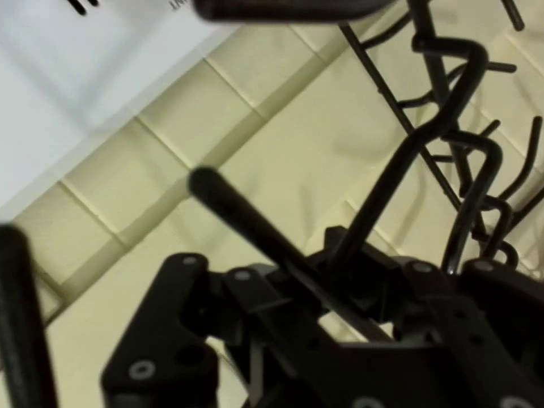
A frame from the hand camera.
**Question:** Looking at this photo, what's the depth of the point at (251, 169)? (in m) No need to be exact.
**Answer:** around 0.36 metres

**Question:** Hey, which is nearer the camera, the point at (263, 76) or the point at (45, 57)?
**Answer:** the point at (45, 57)

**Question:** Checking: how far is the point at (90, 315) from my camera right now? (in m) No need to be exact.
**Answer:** around 0.32 metres

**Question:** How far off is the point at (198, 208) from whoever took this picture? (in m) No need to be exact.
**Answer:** around 0.35 metres

